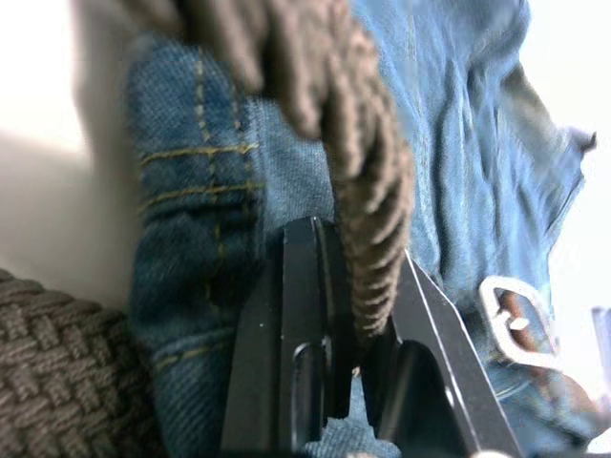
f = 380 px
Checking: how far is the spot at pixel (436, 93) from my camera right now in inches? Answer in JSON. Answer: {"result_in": 7.0}
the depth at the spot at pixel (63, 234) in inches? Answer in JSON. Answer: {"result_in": 2.7}
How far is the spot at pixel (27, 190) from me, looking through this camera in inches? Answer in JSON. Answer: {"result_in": 2.6}
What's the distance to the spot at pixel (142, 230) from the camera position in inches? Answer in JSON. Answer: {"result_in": 2.8}
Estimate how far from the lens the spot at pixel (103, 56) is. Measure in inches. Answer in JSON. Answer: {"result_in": 3.0}
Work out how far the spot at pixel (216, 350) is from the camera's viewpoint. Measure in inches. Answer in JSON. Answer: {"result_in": 2.5}
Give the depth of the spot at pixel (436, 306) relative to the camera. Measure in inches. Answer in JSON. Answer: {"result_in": 2.5}
